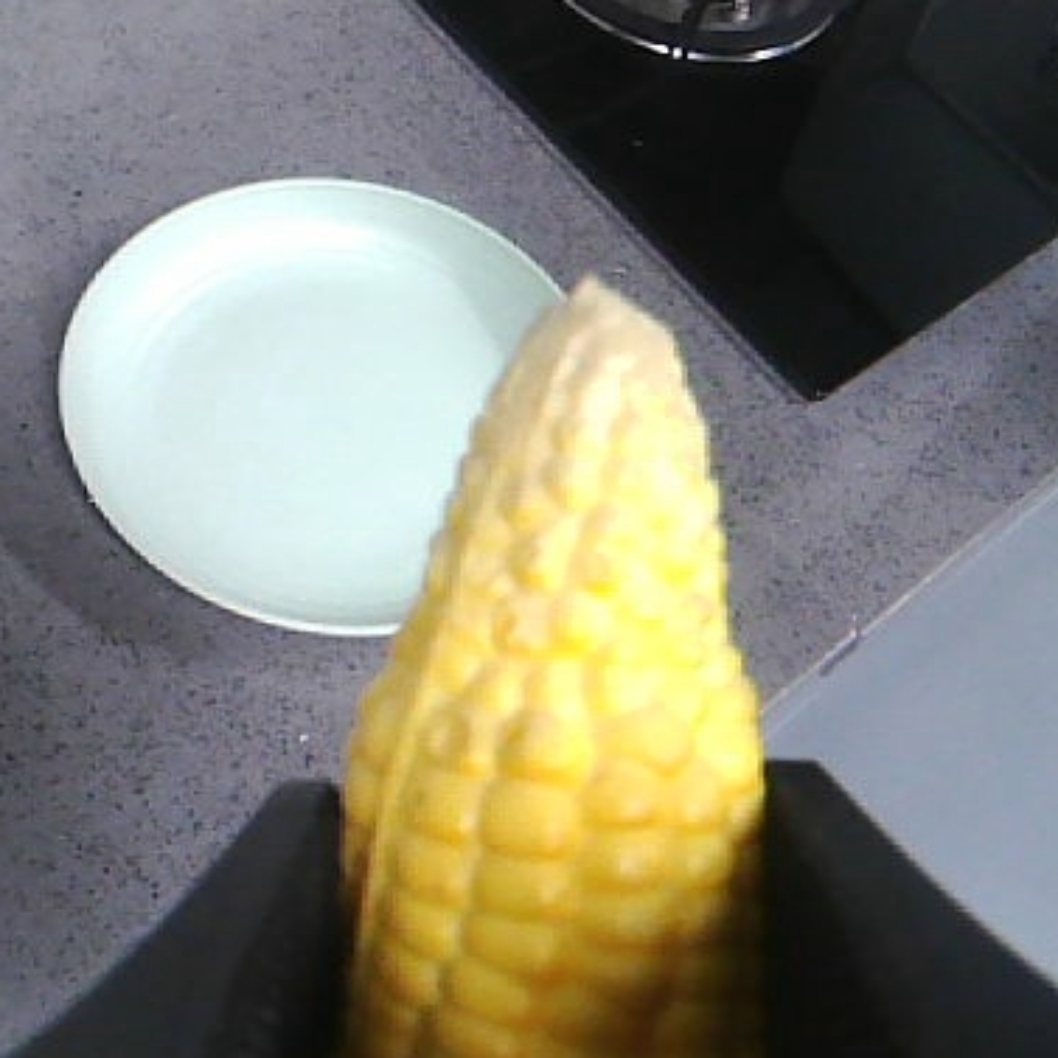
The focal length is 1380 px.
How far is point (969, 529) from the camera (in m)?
0.548
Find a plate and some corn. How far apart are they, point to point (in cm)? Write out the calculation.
Plate: at (284, 357), depth ≈ 51.1 cm
Corn: at (554, 778), depth ≈ 9.8 cm
Difference in the image plane ≈ 12.1 cm
Depth difference = 51.1 − 9.8 = 41.3 cm
Straight-line distance = √(difference in the image plane² + depth difference²) = √(12.1² + 41.3²) = 43.0 cm
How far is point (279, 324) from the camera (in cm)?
51.7
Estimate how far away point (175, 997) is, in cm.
8.3
